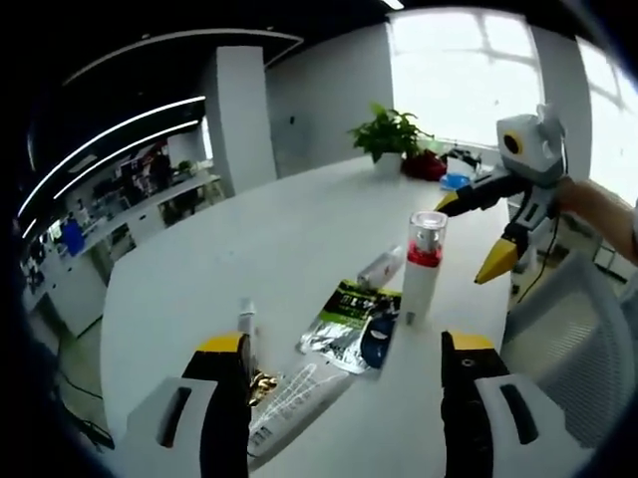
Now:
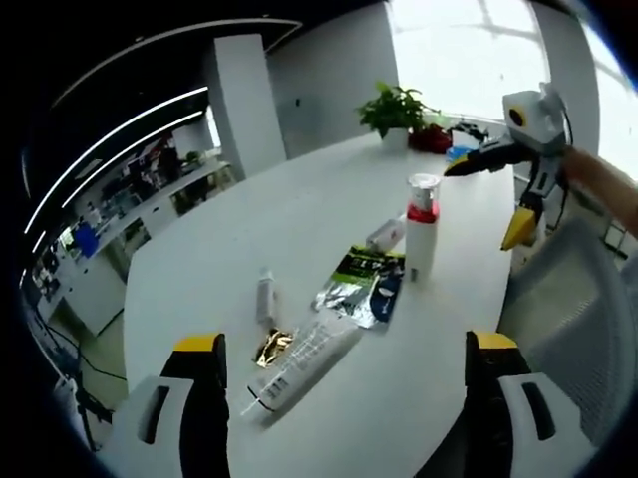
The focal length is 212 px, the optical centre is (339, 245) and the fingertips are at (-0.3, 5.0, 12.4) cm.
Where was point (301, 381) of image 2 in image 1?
[286, 430]
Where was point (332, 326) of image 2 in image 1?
[319, 372]
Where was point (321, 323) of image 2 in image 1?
[307, 369]
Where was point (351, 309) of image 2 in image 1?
[340, 352]
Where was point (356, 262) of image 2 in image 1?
[346, 299]
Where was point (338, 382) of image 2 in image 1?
[326, 431]
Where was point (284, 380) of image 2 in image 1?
[267, 429]
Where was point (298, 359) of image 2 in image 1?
[282, 408]
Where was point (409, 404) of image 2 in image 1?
[402, 453]
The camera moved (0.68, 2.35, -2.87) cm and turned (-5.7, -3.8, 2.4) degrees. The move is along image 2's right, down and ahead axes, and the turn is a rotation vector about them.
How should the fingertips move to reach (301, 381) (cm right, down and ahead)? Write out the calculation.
Match in image 1: (286, 430)
Lens distortion: too large to triangulate
Depth ≈ 20.4 cm
Right of the camera ≈ -4.3 cm
Down from the camera ≈ 15.6 cm
From the fingertips = (right, down, depth) − fingertips = (-4.3, 15.6, 20.4) − (-0.3, 5.0, 12.4) = (-4.0, 10.6, 8.0) cm
Between the fingers? no
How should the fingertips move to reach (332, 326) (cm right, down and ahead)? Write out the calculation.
Match in image 1: (319, 372)
Lens distortion: too large to triangulate
Depth ≈ 25.7 cm
Right of the camera ≈ -0.8 cm
Down from the camera ≈ 10.3 cm
From the fingertips = (right, down, depth) − fingertips = (-0.8, 10.3, 25.7) − (-0.3, 5.0, 12.4) = (-0.5, 5.3, 13.3) cm
Between the fingers? no
